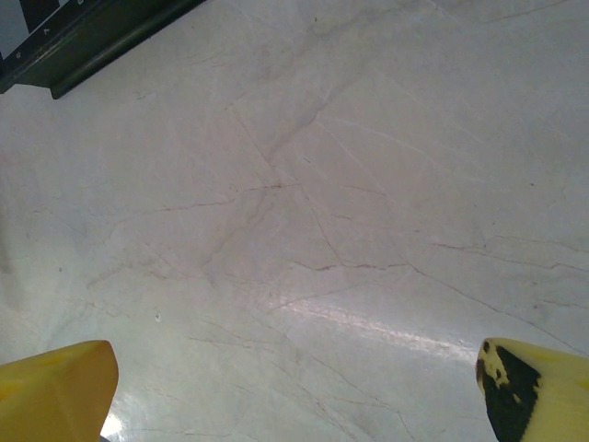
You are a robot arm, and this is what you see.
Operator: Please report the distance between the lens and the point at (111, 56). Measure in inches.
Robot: 9.9
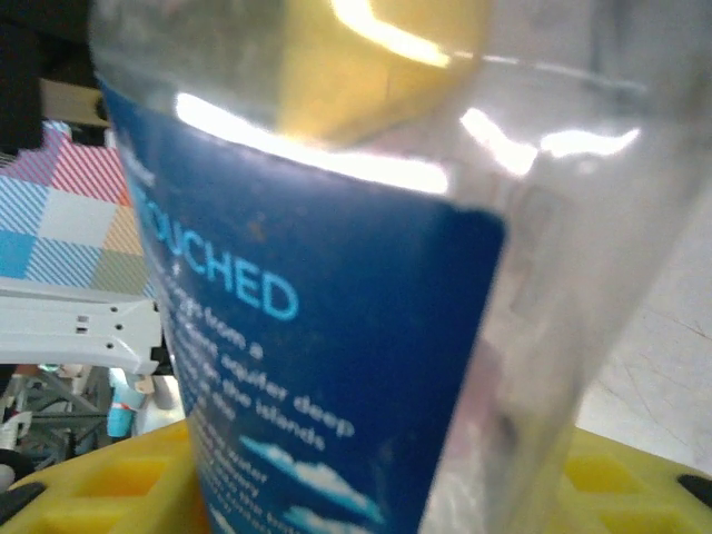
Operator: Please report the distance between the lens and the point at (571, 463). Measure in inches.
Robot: 2.7
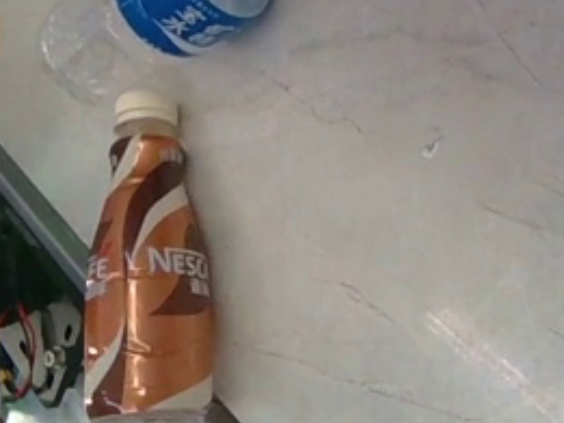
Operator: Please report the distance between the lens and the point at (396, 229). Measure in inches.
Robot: 13.8
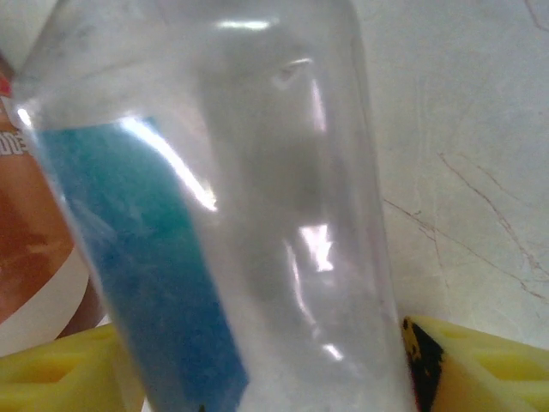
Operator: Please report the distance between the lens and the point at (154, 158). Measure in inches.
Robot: 3.4
